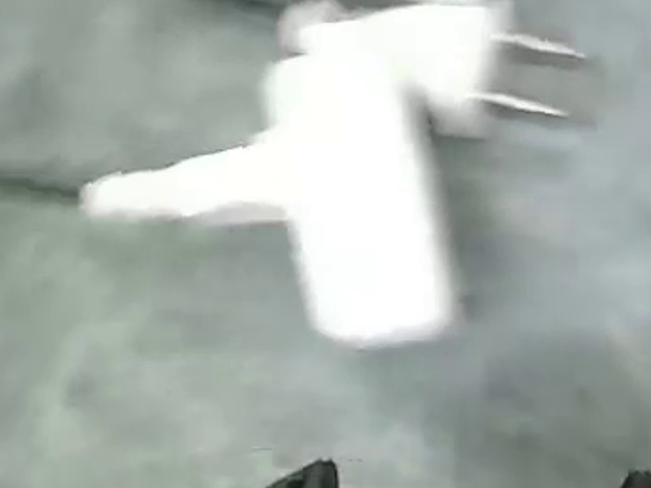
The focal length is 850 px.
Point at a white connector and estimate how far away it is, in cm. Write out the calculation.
Pixel: (441, 48)
Edge pixels: (432, 4), (435, 125)
Span in the image = √((435 - 432)² + (125 - 4)²) = 121 px
True span ≈ 2.2 cm
Distance = focal length × true span / span in the image = 850 × 2.2 / 121 = 15.5 cm
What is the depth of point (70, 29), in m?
0.173
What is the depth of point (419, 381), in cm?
16.9
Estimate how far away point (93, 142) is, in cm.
17.1
